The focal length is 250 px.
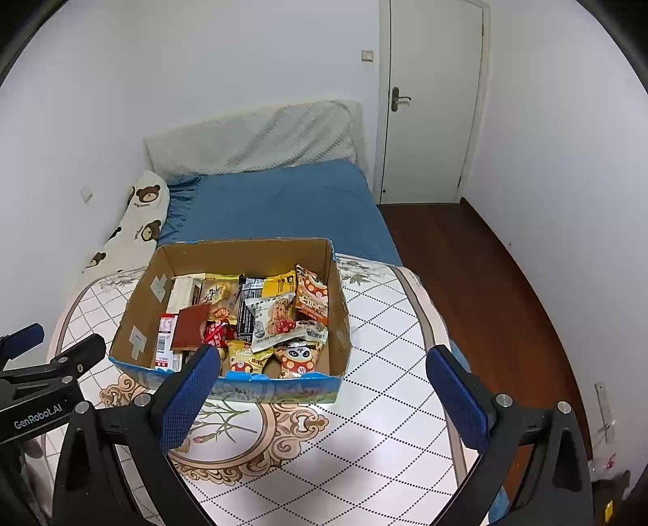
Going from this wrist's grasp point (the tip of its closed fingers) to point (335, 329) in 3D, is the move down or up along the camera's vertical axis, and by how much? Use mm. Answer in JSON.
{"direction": "down", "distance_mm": 46}

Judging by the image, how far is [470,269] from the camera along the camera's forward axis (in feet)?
5.011

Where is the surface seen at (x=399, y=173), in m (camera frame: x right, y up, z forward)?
(0.641, 0.812, 1.833)

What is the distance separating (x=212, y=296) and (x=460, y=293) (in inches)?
57.14

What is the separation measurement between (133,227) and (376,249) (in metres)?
1.273

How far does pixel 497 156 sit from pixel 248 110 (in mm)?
1858

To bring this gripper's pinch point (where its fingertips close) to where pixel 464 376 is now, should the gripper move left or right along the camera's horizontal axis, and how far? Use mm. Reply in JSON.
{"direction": "right", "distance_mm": 53}

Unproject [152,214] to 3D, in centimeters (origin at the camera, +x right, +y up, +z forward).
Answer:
(-95.6, 33.9, 116.1)

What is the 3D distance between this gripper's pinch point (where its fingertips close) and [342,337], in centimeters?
20.7

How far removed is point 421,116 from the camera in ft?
4.792

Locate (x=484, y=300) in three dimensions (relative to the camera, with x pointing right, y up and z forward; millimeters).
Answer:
(1056, -169, 1348)

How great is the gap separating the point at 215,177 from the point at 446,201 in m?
1.983

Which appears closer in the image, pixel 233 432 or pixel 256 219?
pixel 233 432

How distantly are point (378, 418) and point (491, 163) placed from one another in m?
2.079

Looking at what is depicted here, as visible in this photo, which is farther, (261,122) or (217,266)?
(261,122)

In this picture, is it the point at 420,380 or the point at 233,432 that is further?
the point at 420,380

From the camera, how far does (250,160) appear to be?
1534mm

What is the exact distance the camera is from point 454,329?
1.223 m

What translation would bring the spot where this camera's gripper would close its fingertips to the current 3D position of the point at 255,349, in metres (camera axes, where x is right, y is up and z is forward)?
(-0.093, -0.071, 0.206)

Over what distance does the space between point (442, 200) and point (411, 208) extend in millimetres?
368

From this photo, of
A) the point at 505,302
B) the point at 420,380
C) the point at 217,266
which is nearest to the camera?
the point at 420,380

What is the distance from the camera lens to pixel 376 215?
3.919 ft

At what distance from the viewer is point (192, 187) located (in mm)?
1435

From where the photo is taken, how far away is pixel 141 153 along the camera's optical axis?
128.0cm

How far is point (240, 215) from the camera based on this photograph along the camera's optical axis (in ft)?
4.004

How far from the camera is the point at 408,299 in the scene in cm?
47.6

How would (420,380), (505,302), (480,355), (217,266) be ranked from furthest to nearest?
1. (505,302)
2. (480,355)
3. (217,266)
4. (420,380)
